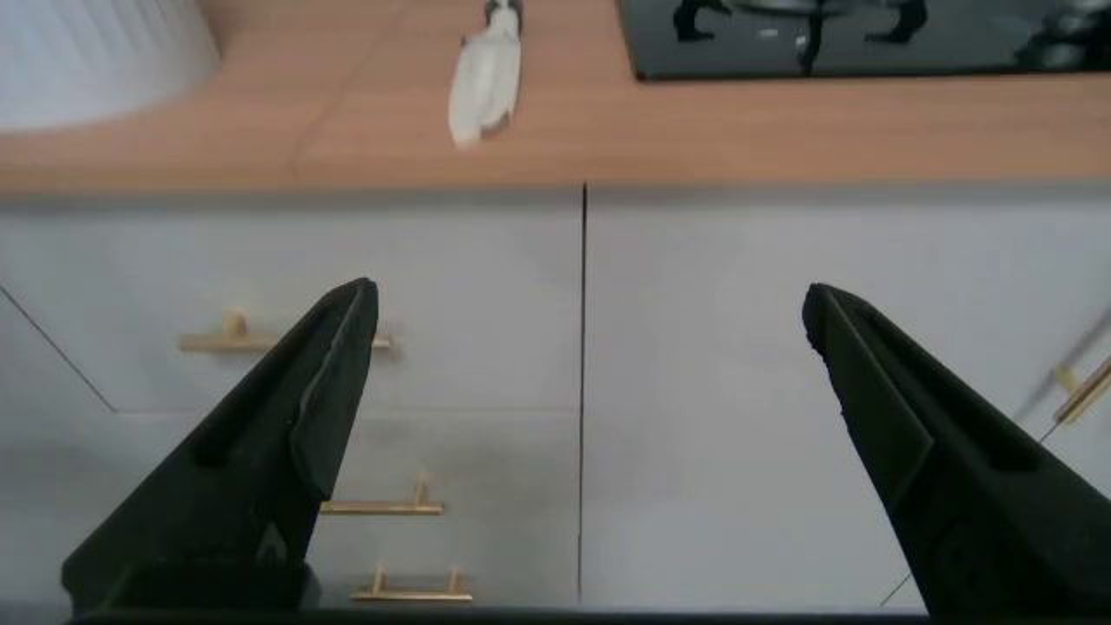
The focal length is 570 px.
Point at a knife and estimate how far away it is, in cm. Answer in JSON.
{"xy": [486, 77], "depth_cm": 33.5}
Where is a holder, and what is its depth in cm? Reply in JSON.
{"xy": [96, 63], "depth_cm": 32.5}
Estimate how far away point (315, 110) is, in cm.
33.4
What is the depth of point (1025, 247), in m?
0.349
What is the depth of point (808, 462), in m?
0.560
